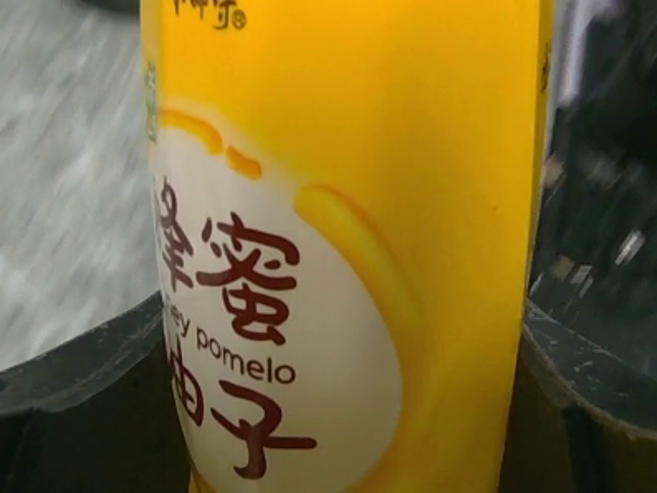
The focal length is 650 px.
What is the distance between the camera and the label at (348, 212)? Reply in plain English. Approximately 64 millimetres.
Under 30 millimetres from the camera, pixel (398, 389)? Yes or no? No
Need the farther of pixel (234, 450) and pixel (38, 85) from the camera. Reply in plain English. Pixel (38, 85).
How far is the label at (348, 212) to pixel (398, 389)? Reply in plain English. Roughly 23 millimetres.
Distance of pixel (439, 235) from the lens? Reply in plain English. 67 millimetres.
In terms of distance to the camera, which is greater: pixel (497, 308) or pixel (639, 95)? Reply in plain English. Pixel (639, 95) is farther.
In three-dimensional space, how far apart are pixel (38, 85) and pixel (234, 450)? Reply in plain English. It comes to 349 millimetres.
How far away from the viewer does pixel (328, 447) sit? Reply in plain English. 78 millimetres, roughly.
